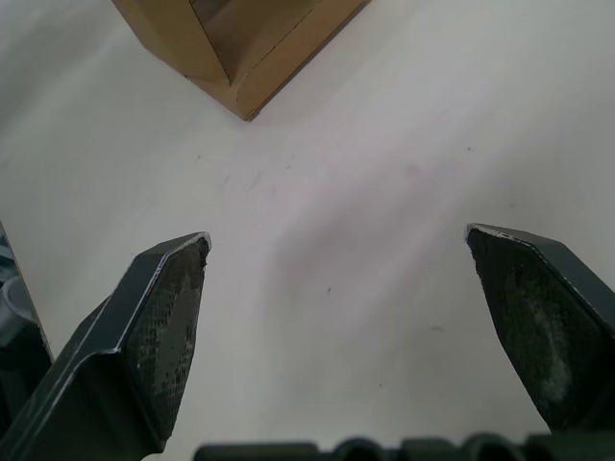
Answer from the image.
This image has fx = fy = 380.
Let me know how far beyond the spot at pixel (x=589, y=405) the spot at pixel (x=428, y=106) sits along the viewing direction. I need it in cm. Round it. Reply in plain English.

9 centimetres more distance.

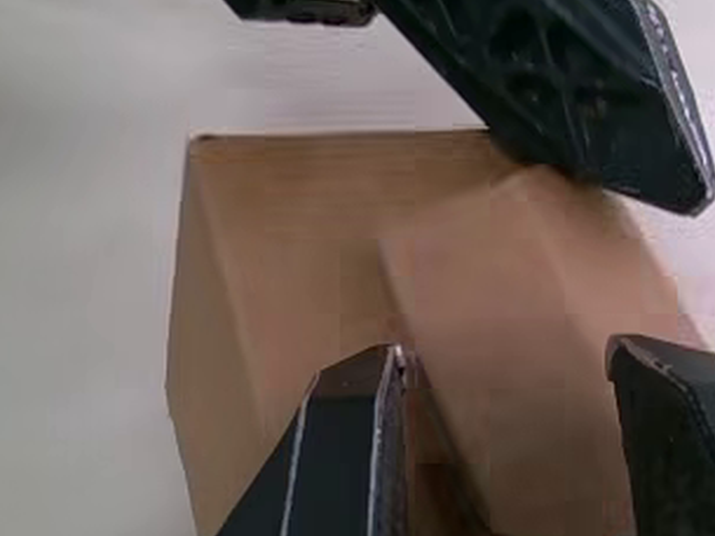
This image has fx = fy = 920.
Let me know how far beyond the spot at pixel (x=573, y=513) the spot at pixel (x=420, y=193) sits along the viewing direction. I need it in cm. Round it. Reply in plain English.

3 centimetres more distance.

